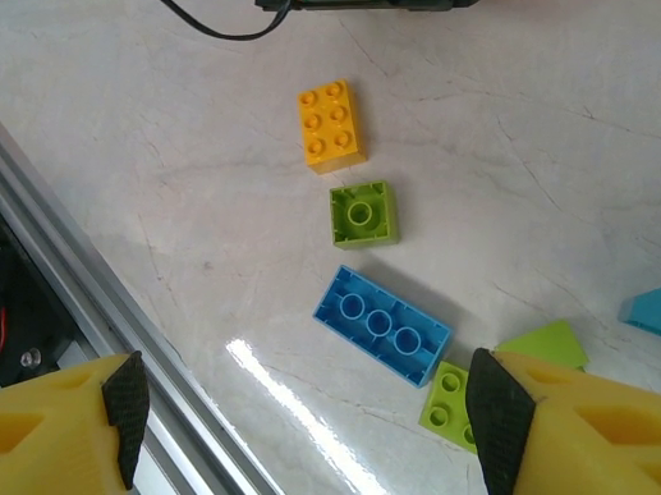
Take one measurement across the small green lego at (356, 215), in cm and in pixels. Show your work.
Physical size ≈ 3.5 cm
Edges: (331, 218), (396, 211)
Apparent size = √((396 − 331)² + (218 − 211)²) = 65 px
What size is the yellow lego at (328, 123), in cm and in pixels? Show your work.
Physical size ≈ 5.0 cm
Edges: (321, 86), (338, 168)
Apparent size = √((338 − 321)² + (168 − 86)²) = 84 px
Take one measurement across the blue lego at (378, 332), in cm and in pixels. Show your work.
Physical size ≈ 3.0 cm
Edges: (368, 351), (398, 300)
Apparent size = √((398 − 368)² + (351 − 300)²) = 59 px
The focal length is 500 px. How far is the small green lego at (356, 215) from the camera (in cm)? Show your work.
Distance from the camera = focal length × physical size ÷ apparent size = 500 × 3.5 ÷ 65 = 26.9 cm
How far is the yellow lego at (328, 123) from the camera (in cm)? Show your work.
Distance from the camera = focal length × physical size ÷ apparent size = 500 × 5.0 ÷ 84 = 29.8 cm
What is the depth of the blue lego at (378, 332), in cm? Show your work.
Distance from the camera = focal length × physical size ÷ apparent size = 500 × 3.0 ÷ 59 = 25.4 cm
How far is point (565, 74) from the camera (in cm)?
26.5
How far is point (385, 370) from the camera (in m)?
0.262
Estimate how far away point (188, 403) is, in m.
0.304
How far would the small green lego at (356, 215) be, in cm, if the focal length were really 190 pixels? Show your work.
Distance from the camera = focal length × physical size ÷ apparent size = 190 × 3.5 ÷ 65 = 10.2 cm
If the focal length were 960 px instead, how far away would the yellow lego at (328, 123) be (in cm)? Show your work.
Distance from the camera = focal length × physical size ÷ apparent size = 960 × 5.0 ÷ 84 = 57.1 cm
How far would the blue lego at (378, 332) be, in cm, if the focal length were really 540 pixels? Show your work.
Distance from the camera = focal length × physical size ÷ apparent size = 540 × 3.0 ÷ 59 = 27.5 cm
